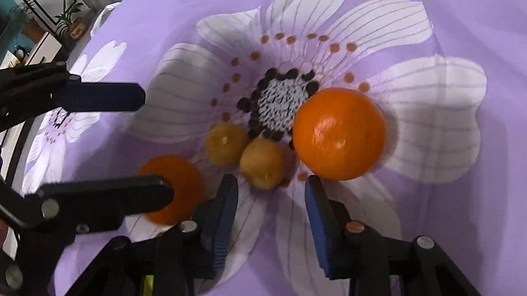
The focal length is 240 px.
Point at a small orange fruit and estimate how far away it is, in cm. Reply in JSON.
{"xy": [338, 128], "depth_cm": 9.9}
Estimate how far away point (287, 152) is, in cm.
13.8
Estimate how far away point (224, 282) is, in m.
0.106
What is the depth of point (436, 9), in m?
0.153
